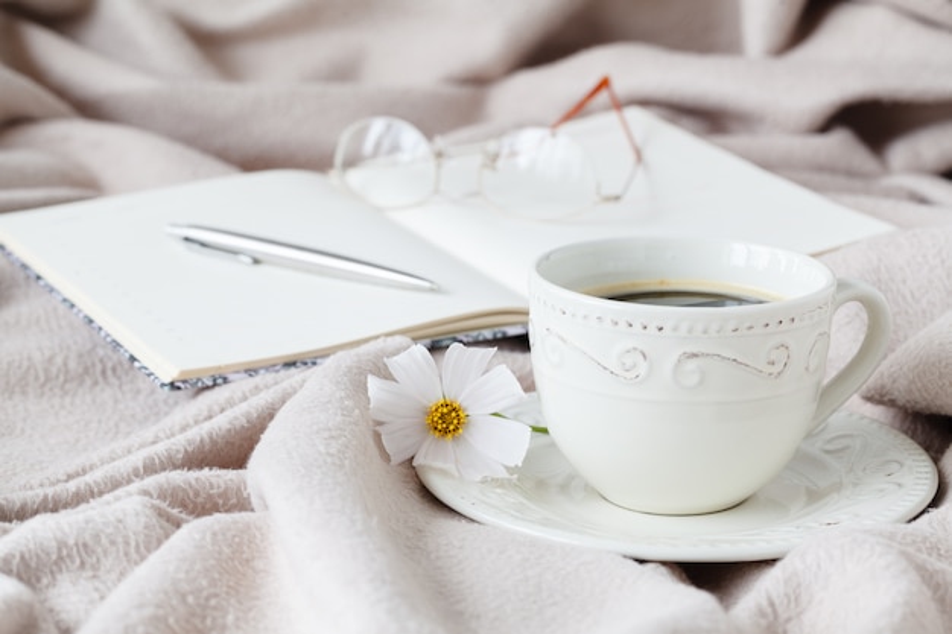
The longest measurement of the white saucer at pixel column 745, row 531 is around 15 cm.
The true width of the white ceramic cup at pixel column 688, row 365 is 10 cm.
